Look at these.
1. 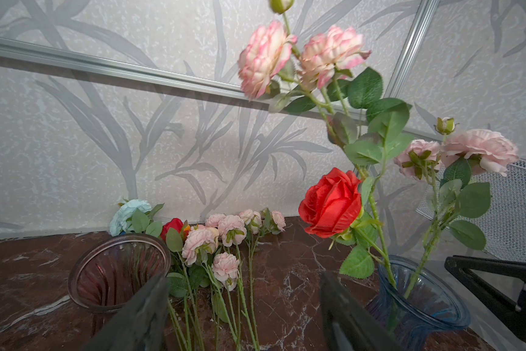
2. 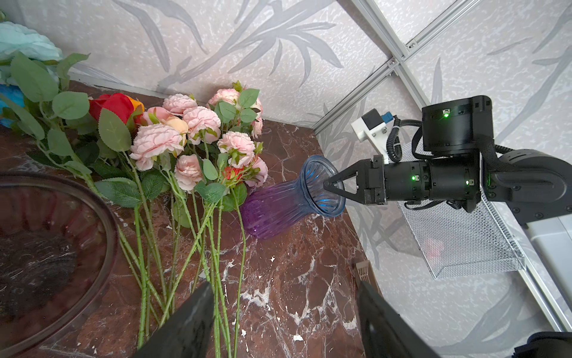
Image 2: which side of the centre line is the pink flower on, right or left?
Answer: left
